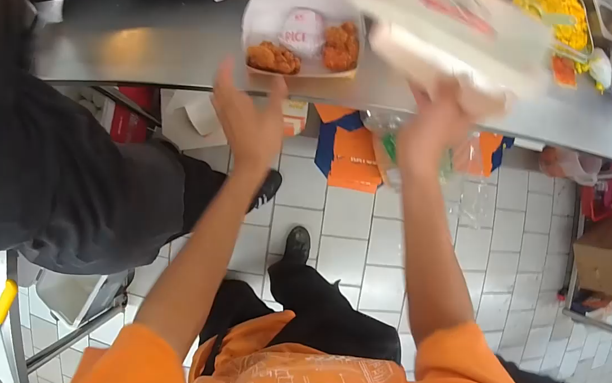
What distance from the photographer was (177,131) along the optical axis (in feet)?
3.338

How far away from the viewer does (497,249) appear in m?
1.397

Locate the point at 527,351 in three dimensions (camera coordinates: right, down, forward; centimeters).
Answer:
(114.8, 84.5, 136.5)

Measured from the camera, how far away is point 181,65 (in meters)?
0.630

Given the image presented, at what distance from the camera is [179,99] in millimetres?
927

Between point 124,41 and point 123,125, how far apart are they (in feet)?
1.304

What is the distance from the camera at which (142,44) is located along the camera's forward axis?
592 mm

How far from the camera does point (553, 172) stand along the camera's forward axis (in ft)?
4.215

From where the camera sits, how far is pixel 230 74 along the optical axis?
42.4 cm

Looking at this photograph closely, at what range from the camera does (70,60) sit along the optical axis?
1.909ft

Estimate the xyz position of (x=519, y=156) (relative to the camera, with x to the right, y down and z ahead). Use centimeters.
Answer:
(97.6, -14.7, 134.2)

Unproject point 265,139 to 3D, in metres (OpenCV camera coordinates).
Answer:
(-0.047, -0.060, 0.398)

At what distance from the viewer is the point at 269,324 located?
0.524 metres

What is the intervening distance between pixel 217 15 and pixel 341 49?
260mm
